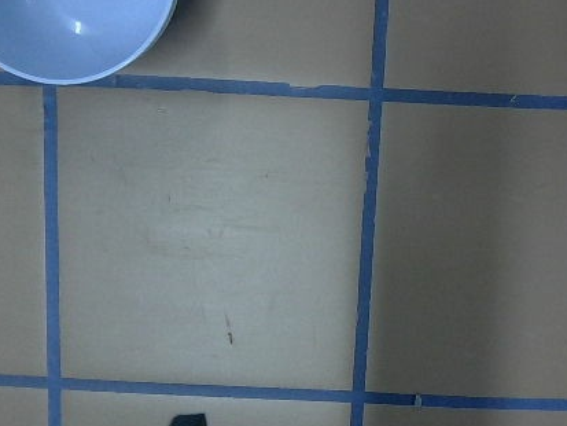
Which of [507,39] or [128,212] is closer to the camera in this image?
[507,39]

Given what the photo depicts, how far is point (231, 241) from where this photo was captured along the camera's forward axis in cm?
49.5

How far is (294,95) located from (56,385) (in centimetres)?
29.8

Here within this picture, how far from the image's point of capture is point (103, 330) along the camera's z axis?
0.518 metres

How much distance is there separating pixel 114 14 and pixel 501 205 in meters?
0.314

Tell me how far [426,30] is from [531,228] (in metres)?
0.169

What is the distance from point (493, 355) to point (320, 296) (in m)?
0.145

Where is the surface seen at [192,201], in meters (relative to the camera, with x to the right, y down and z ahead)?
(-0.068, -0.009, 0.492)

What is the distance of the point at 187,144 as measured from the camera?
0.484 metres

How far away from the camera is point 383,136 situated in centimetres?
46.9

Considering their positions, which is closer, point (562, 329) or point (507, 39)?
point (507, 39)

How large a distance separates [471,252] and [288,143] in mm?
162

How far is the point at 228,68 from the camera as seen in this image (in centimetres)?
47.0

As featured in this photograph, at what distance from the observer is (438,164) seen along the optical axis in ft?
1.537

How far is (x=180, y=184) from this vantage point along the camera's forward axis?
49.0 centimetres

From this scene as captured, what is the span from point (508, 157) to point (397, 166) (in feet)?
0.275

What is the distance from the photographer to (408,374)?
0.501 metres

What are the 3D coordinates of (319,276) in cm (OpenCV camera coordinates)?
(2.8, 4.9, 49.4)

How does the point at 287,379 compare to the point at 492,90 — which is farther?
the point at 287,379

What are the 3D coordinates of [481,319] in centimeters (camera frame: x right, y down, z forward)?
(15.4, 8.3, 48.8)

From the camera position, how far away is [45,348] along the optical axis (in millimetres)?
525
